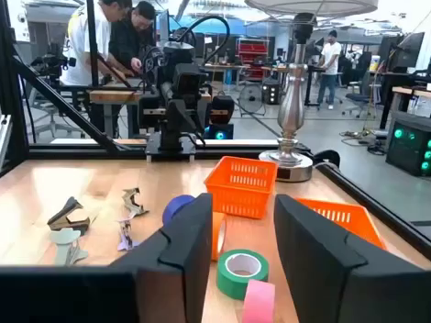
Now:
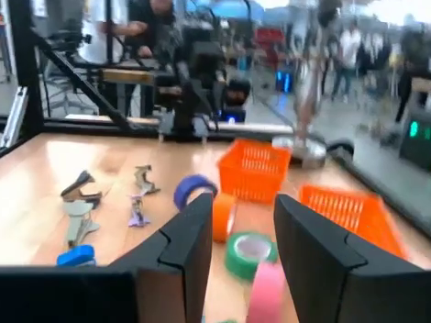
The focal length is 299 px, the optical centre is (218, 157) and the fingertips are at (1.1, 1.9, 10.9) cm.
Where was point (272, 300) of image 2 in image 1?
[264, 317]
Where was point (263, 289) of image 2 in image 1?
[255, 306]
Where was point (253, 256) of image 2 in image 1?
[244, 273]
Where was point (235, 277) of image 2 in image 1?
[226, 297]
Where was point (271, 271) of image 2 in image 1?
[263, 286]
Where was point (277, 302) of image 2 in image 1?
[269, 319]
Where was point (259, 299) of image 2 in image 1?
[252, 316]
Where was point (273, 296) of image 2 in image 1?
[265, 314]
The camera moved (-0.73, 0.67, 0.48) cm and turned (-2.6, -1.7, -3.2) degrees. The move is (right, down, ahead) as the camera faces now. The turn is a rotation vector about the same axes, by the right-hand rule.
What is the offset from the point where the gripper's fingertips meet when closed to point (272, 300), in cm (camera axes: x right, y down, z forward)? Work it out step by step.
Match in image 1: (264, 317)
Lens distortion: small
Without the rotation = (264, 317) rotated by (2.6, 1.7, 3.2) degrees = (263, 303)
Shift in x = 263 - 272 = -9 px, too small to triangulate
Estimated depth ≈ 24.6 cm
Right of the camera = (x - centre x) · depth / focal length = (272 - 218) · 24.6 / 299 = 4.4 cm
Down from the camera = (y - centre y) · depth / focal length = (300 - 157) · 24.6 / 299 = 11.8 cm
Offset = (right, down, depth) - fingertips = (4.4, 11.8, 24.6) - (1.1, 1.9, 10.9) = (3.3, 9.9, 13.7) cm
Is that point where the fingertips would close? no
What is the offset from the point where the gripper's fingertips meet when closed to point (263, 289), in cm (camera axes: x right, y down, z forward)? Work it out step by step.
Match in image 1: (255, 306)
Lens distortion: small
Without the rotation = (255, 306) rotated by (2.6, 1.7, 3.2) degrees = (255, 292)
Shift in x = 255 - 263 = -8 px, too small to triangulate
Estimated depth ≈ 25.2 cm
Right of the camera = (x - centre x) · depth / focal length = (263 - 218) · 25.2 / 299 = 3.8 cm
Down from the camera = (y - centre y) · depth / focal length = (289 - 157) · 25.2 / 299 = 11.1 cm
Offset = (right, down, depth) - fingertips = (3.8, 11.1, 25.2) - (1.1, 1.9, 10.9) = (2.7, 9.2, 14.3) cm
Is that point where the fingertips would close? no
